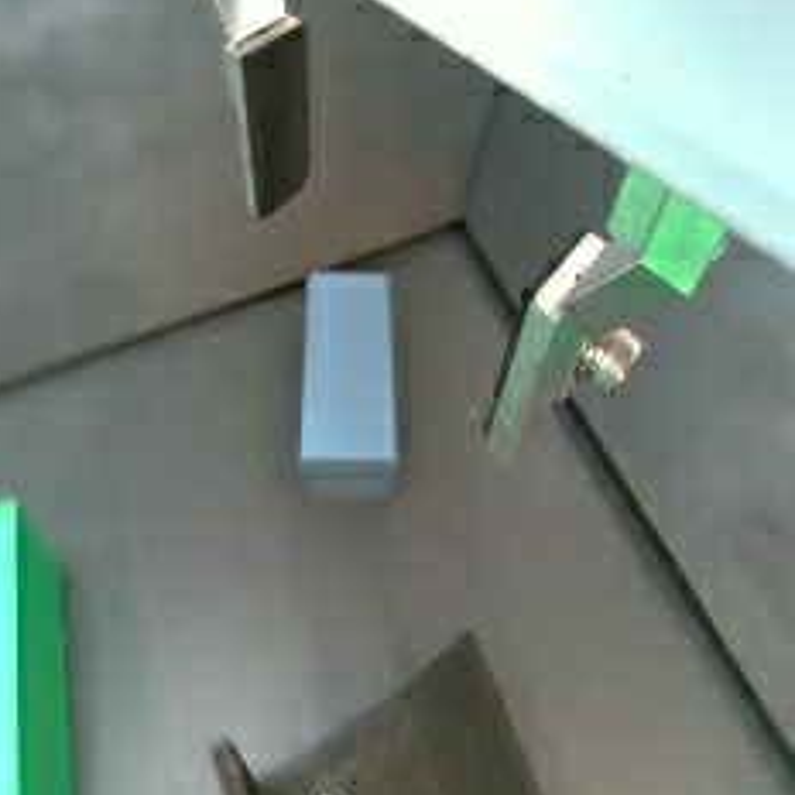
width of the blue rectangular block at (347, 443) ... 5 cm.
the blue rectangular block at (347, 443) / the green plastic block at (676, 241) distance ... 20 cm.
